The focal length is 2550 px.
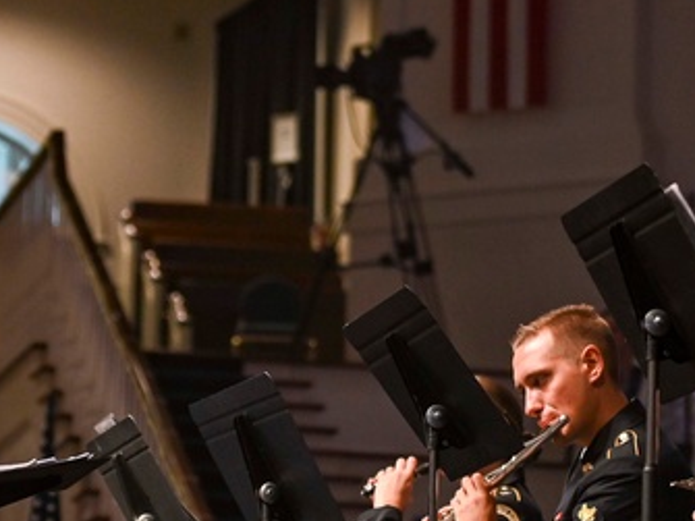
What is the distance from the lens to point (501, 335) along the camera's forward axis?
44.8 ft

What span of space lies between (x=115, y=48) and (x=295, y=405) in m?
8.33

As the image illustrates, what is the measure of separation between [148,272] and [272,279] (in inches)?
98.5

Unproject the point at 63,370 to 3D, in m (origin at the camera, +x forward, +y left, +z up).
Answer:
(12.06, 1.35, -0.52)

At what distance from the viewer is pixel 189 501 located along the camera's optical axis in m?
8.85

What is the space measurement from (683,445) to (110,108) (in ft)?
30.5

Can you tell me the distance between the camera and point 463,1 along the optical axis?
1413 cm

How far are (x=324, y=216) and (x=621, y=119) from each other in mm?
3916

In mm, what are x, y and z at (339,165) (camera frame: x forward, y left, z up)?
(16974, 56, 633)

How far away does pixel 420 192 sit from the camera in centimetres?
1405

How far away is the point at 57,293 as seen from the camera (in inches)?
487

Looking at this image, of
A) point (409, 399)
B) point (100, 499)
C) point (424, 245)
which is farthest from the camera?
point (424, 245)

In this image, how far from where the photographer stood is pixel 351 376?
1166 centimetres

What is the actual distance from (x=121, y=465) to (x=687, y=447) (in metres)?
6.05

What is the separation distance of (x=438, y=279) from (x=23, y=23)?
6306mm

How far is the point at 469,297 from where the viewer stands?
45.3 ft

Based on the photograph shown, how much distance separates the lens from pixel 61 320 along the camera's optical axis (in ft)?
40.2

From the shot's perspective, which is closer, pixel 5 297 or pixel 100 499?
pixel 100 499

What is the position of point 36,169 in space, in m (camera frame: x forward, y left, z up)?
(13.17, 1.61, 0.47)

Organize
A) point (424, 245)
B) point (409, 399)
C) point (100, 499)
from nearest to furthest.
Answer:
point (409, 399)
point (100, 499)
point (424, 245)

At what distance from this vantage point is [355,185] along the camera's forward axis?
1374cm

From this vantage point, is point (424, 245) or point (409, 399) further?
point (424, 245)

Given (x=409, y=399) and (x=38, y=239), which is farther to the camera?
(x=38, y=239)
